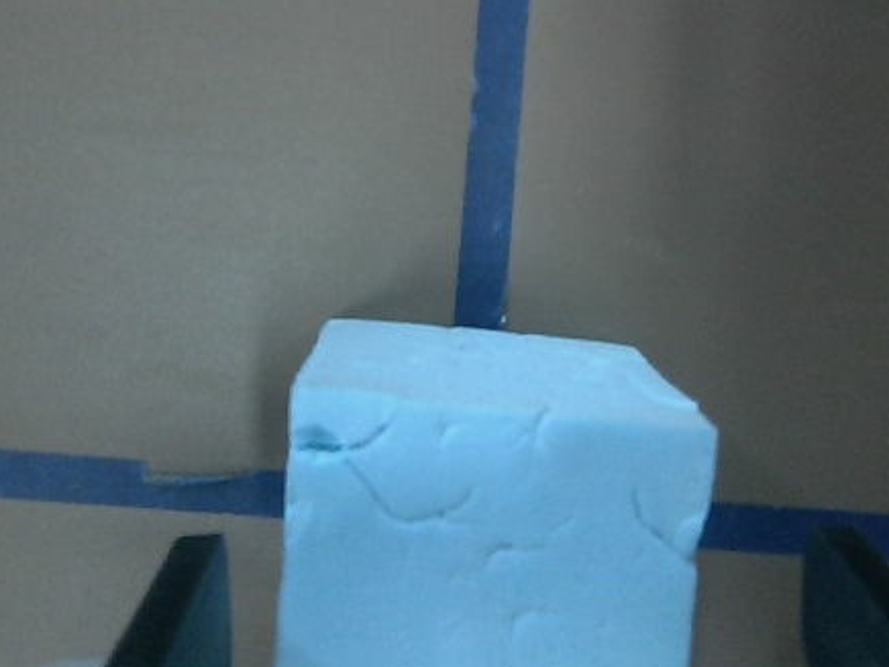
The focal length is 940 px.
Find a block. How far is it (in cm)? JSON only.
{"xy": [500, 492], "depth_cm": 13.1}
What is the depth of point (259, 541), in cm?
19.0
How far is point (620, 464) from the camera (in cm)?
13.1
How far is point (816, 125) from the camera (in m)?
0.183
